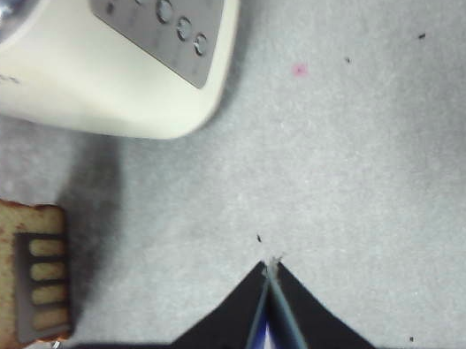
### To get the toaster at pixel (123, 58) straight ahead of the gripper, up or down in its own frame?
Up.

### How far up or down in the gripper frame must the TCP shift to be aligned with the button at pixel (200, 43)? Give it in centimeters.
7cm up.

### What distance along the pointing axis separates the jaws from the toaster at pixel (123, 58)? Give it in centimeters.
10cm.

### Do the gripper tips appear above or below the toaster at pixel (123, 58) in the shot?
Below.

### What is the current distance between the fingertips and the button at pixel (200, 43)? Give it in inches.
7in.

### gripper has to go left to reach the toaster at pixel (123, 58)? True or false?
True.

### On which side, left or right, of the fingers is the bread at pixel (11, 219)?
Left.

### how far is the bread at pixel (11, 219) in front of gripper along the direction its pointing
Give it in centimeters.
15cm.

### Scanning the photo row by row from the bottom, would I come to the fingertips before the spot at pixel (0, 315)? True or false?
False.

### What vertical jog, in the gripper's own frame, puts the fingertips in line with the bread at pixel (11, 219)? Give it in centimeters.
5cm down.

